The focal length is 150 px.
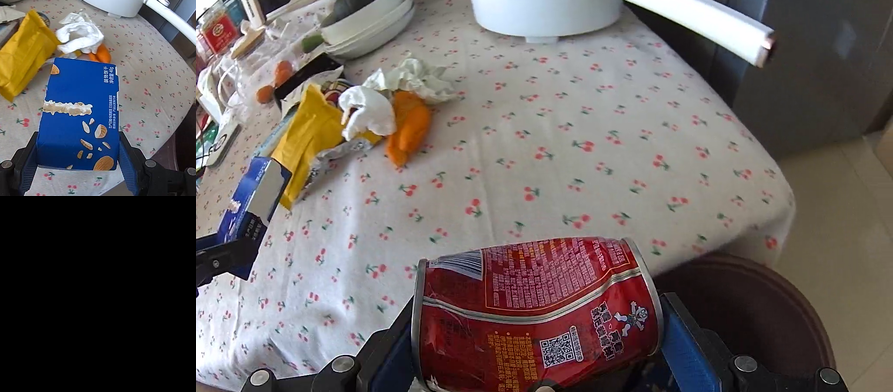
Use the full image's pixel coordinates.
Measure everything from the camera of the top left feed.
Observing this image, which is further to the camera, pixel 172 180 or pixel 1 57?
pixel 1 57

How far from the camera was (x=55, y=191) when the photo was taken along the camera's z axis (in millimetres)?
144

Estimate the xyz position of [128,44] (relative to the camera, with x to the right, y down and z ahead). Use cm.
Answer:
(7.4, -12.7, 33.3)

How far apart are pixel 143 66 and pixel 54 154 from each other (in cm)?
27.0

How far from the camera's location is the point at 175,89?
0.31m

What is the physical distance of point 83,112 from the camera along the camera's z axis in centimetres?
10.8

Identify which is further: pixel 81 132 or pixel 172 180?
pixel 81 132

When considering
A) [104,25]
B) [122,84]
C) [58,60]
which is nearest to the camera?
[58,60]

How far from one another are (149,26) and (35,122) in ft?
1.55

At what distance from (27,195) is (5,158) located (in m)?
0.05

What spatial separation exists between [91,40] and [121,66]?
9.6 centimetres

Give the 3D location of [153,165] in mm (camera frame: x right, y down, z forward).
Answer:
(33, 38, 75)

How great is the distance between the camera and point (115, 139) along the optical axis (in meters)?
0.10

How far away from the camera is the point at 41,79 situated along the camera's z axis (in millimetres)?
214

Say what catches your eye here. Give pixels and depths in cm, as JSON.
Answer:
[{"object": "blue biscuit box", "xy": [79, 112], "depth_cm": 10.7}, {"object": "yellow wrapper", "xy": [21, 57], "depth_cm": 16.6}]

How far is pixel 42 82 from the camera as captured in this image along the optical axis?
0.21 m

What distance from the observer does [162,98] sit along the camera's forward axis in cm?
27.7

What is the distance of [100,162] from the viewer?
3.85 inches
